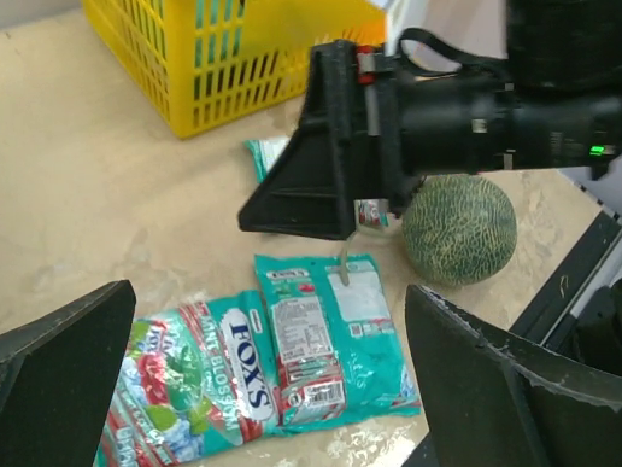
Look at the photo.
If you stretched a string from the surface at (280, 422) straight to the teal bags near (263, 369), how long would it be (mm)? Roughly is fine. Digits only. 47
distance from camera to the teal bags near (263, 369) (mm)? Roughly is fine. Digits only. 425
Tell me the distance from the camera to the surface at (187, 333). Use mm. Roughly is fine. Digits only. 404
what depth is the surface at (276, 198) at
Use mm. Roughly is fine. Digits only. 278
